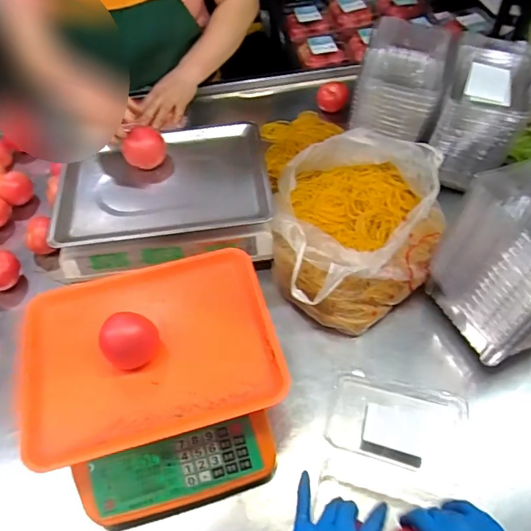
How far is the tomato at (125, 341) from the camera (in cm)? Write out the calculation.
Opposite edges: (98, 341), (160, 341)
Physical size ≈ 7.2 cm
Size in the image = 160 - 98 = 62 px
Focal length ≈ 460 px
Distance from the camera = focal length * physical size / size in the image = 460 * 7.2 / 62 = 53.4 cm
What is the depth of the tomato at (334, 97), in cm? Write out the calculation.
Opposite edges: (316, 97), (348, 97)
Physical size ≈ 7.1 cm
Size in the image = 348 - 316 = 32 px
Distance from the camera = focal length * physical size / size in the image = 460 * 7.1 / 32 = 102.1 cm
